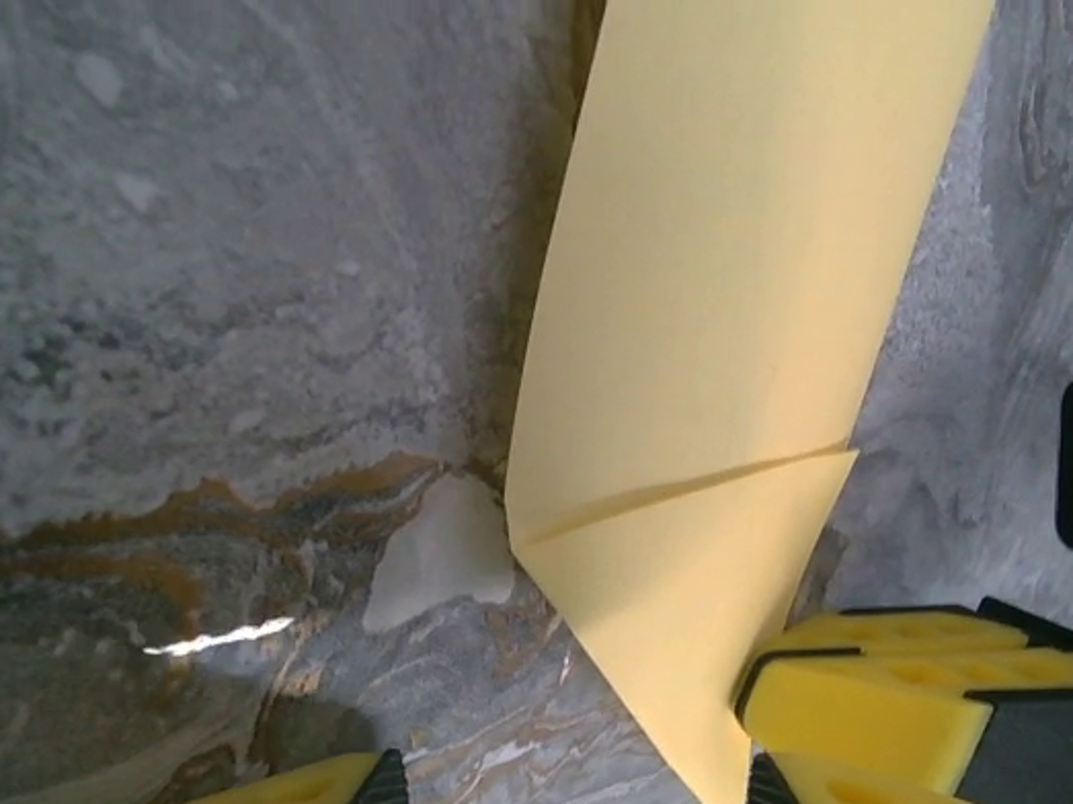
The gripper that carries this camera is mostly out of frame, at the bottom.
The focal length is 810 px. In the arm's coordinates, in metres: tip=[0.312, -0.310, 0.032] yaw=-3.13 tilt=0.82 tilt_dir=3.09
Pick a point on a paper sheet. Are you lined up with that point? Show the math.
Paper sheet: at (743, 308)
Going straight down, the gripper lands at: (473, 718)
Error right in the image ≈ 0.049 m
Error up in the image ≈ 0.045 m
Image right, in the arm's axes = (cos(yaw), sin(yaw)) = (cos(-3.13), sin(-3.13)) = (-1.000, -0.012)
Image up, in the arm's axes = (-sin(yaw), cos(yaw)) = (0.012, -1.000)
Move = error right × image right + error up × image up = 0.049 × (-1.000, -0.012) + 0.045 × (0.012, -1.000) = (-0.048, -0.046) m
New position = tip + move = (0.312, -0.310) + (-0.048, -0.046) = (0.264, -0.356) m
Distance to move = √((-0.048)² + (-0.046)²) = 0.066 m
Lined up (within 0.02 m)? 0.066 ≥ 0.02, so no
